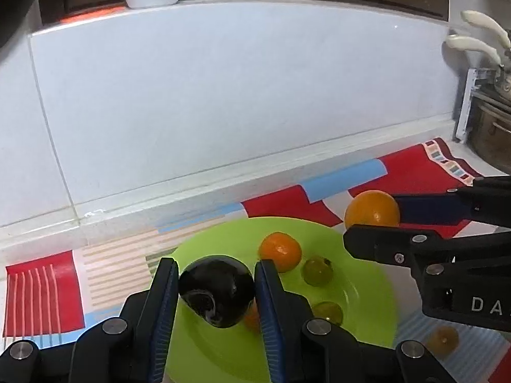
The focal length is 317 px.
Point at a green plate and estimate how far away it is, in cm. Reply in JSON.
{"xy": [367, 312], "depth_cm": 23.5}
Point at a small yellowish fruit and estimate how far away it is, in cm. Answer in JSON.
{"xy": [444, 340], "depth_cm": 18.5}
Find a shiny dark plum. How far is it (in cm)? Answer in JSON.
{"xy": [217, 291], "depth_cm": 11.2}
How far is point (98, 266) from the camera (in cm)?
31.0
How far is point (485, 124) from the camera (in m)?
0.44
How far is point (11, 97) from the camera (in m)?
0.24
